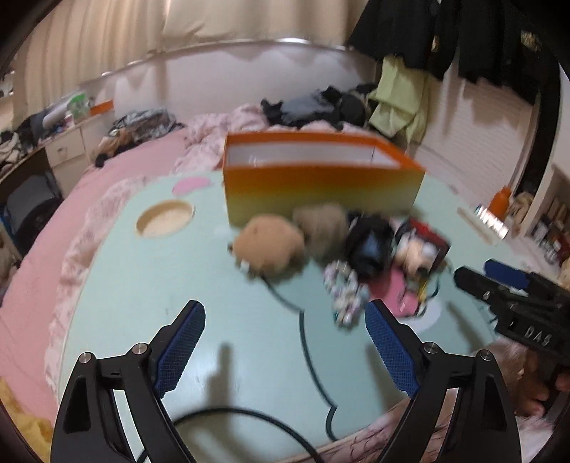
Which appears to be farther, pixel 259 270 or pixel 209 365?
pixel 259 270

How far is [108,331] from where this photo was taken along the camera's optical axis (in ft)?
0.399

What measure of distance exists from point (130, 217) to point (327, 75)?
143.3 centimetres

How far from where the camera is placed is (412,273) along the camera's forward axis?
6.48 inches

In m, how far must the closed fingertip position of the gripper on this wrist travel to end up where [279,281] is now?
0.043

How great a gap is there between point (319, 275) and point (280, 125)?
39.91 inches

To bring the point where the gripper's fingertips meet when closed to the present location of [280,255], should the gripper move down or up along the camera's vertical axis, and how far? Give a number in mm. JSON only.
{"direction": "up", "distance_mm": 25}

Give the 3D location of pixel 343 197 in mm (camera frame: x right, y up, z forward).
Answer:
(60, 47, 219)

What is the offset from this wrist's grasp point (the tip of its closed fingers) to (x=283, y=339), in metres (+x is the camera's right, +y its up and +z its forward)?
(-0.001, -0.030, 0.006)

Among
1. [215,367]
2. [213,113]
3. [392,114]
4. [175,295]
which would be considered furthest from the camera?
[213,113]

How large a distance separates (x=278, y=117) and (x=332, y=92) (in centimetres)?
35.9

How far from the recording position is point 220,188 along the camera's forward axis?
28.3 cm

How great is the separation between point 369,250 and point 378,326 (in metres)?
0.070

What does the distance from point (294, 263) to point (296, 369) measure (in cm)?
9.1

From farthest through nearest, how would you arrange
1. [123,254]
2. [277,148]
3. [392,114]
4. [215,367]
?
[392,114] → [277,148] → [123,254] → [215,367]

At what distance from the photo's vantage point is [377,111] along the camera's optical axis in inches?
38.64

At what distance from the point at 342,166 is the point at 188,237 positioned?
0.165 metres

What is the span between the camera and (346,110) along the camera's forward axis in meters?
1.020

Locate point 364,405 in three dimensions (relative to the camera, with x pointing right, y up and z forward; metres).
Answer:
(0.049, -0.100, 0.100)

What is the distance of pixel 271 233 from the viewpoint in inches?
6.63

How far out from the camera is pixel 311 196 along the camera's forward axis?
21.0 cm

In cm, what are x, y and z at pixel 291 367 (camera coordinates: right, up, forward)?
(0.4, -7.9, 12.1)

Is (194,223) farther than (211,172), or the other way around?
(211,172)

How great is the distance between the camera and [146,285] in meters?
0.160

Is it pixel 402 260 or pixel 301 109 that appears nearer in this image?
pixel 402 260

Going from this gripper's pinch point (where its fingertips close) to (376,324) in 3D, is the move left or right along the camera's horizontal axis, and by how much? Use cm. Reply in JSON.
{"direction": "right", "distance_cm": 4.3}

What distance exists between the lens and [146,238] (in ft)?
0.668
